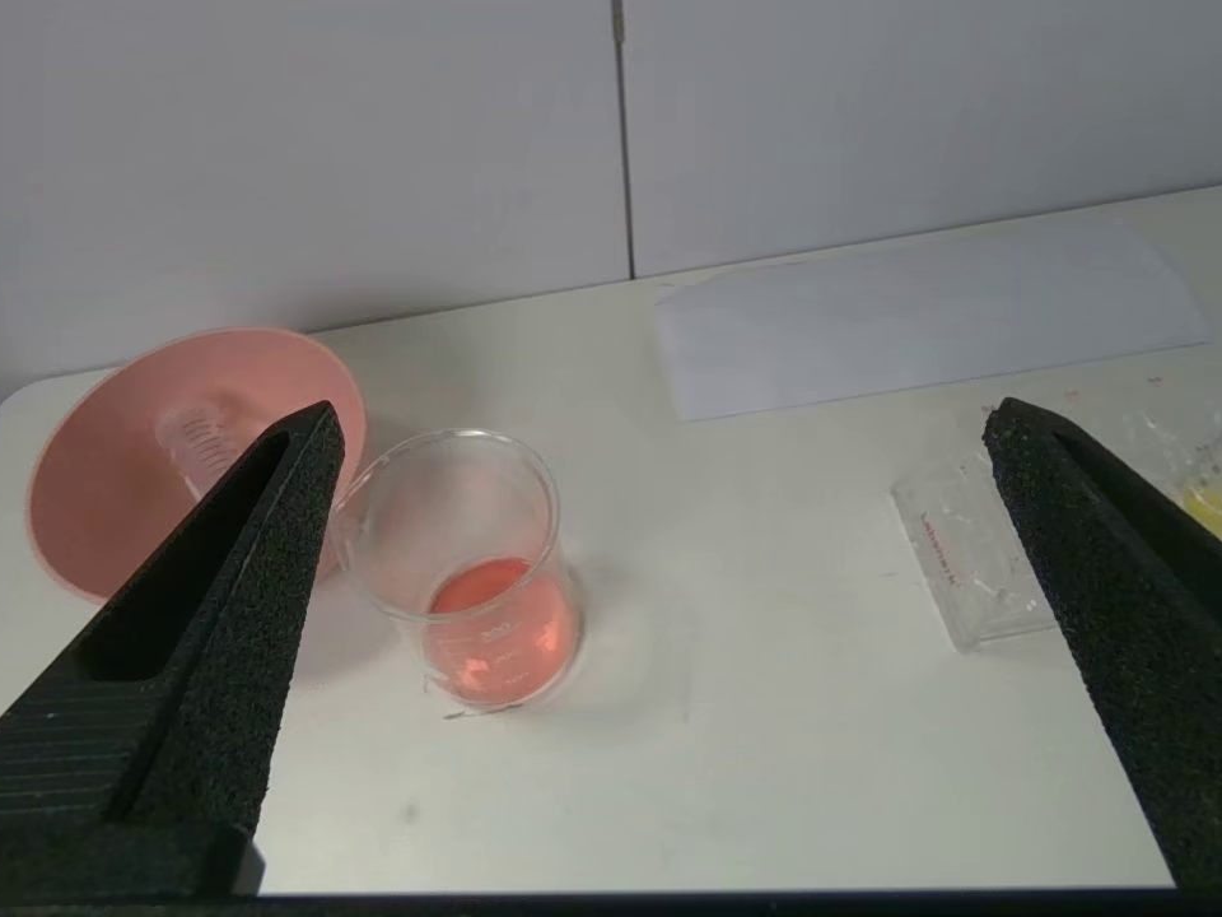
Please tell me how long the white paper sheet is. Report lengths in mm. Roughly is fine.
301 mm
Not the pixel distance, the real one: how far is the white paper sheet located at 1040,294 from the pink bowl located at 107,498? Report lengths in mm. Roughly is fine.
509 mm
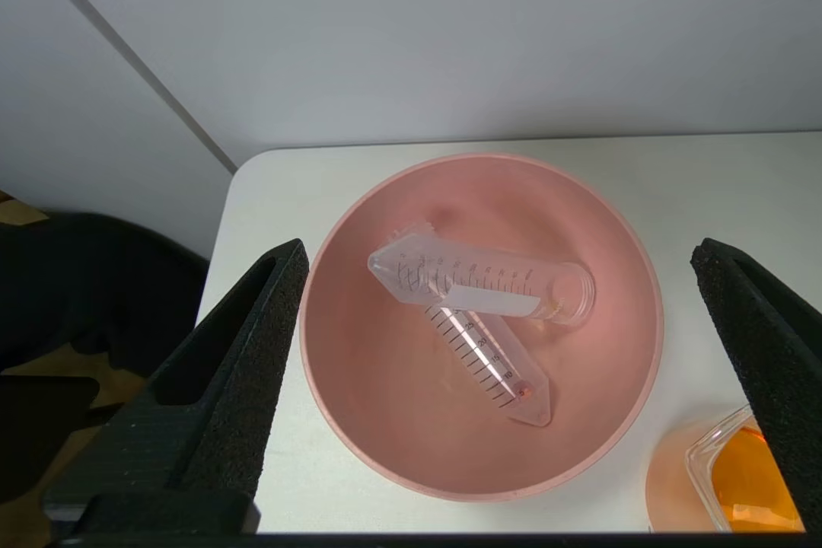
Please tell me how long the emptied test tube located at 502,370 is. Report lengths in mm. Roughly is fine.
69 mm
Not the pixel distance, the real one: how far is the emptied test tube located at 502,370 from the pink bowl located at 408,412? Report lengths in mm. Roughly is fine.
52 mm
